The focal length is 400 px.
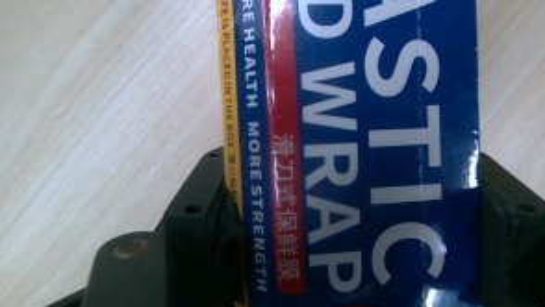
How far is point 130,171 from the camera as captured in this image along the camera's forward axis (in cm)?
13.9

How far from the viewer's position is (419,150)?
67 millimetres

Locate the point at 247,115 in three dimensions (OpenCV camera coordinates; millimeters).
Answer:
(-4, -6, 68)

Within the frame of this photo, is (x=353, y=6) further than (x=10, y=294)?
No

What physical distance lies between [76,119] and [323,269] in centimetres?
10.4

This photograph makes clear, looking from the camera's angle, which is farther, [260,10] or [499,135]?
[499,135]

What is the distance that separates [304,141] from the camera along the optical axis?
2.60 inches

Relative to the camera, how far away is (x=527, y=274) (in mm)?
62

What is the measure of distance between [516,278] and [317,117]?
4.2 centimetres

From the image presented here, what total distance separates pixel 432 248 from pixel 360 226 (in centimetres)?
1.4

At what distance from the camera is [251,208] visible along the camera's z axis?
2.75 inches

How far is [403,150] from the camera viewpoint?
0.066 metres

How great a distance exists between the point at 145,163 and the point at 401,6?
0.333 feet

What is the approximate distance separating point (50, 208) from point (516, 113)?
16.8 cm

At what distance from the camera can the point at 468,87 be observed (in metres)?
0.067

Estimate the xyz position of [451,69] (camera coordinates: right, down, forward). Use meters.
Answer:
(0.031, -0.015, 0.067)

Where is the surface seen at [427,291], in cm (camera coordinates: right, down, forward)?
(2.7, 2.4, 6.9)

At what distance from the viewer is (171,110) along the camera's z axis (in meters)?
0.137

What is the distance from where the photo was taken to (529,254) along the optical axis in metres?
0.061

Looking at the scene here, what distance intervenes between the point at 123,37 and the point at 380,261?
0.358 feet

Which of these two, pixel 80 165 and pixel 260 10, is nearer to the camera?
pixel 260 10
